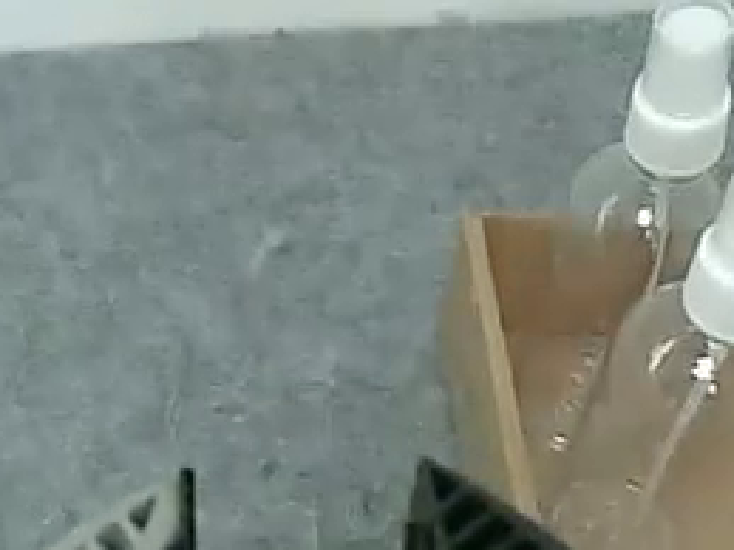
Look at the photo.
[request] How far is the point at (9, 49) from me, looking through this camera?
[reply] around 17.1 inches
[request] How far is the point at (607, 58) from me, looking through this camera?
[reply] around 17.3 inches
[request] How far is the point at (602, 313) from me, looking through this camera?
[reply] around 13.7 inches
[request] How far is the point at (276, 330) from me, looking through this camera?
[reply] around 13.9 inches
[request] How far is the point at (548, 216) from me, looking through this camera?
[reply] around 13.2 inches
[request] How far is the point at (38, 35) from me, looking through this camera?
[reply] around 17.4 inches
